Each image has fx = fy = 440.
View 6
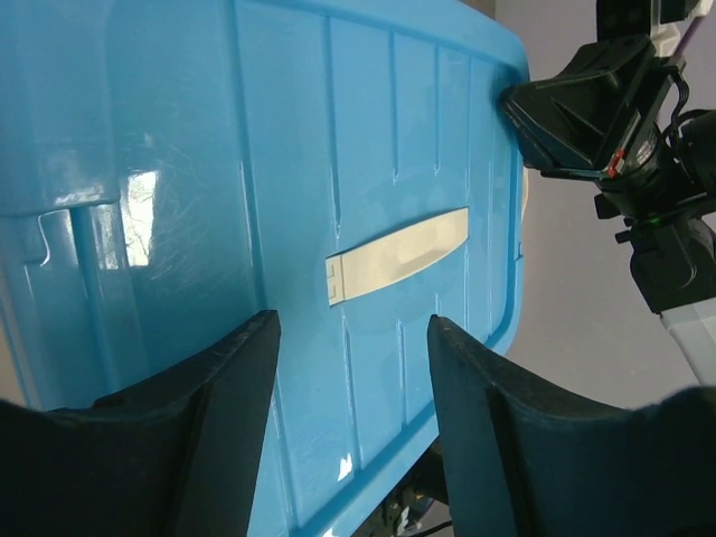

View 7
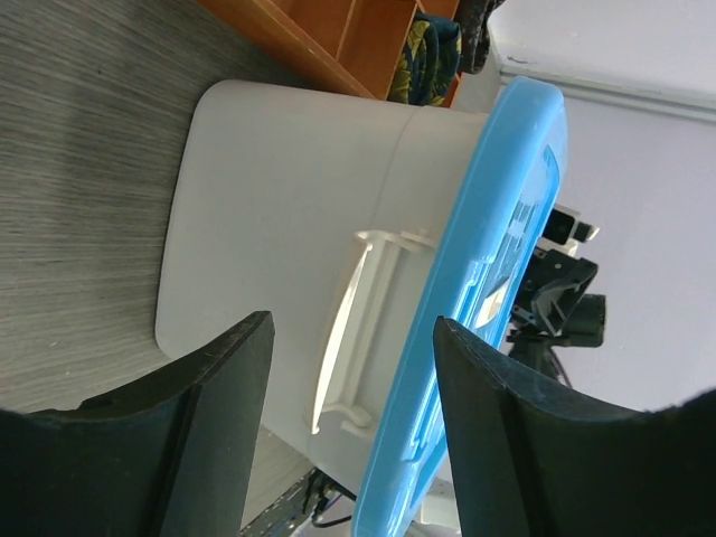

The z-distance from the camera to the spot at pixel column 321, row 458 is 22.1 cm.
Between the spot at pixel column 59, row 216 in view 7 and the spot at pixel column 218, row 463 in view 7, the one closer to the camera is the spot at pixel column 218, row 463 in view 7.
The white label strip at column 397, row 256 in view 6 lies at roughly 20.9 cm from the camera.
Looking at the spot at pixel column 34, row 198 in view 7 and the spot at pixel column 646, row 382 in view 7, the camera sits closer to the spot at pixel column 34, row 198 in view 7.
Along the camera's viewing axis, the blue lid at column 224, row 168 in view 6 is 12.4 cm out.
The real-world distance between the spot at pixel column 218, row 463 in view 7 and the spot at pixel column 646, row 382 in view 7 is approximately 95.7 cm.
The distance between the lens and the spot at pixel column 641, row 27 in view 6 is 32.1 cm.
